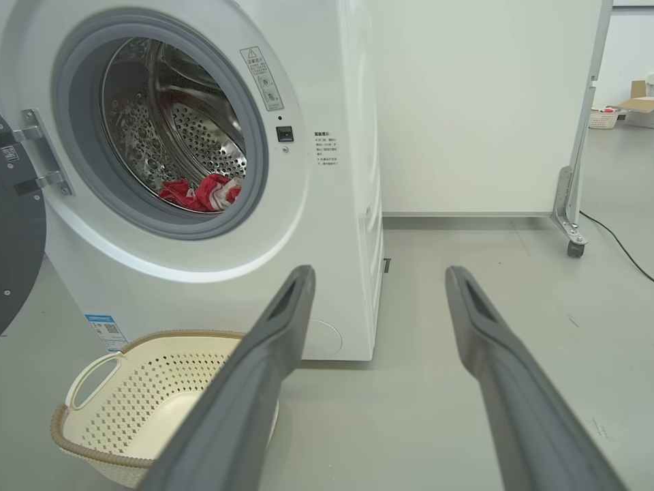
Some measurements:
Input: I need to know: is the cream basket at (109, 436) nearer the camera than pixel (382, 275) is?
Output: yes
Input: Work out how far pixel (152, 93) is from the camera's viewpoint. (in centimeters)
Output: 77.5 centimeters
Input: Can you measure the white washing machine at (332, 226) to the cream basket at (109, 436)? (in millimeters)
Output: 459 millimeters
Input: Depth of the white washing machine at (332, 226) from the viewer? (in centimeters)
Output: 48.5 centimeters
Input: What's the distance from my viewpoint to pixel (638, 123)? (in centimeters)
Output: 212.8 centimeters
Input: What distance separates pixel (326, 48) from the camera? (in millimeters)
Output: 371 millimeters
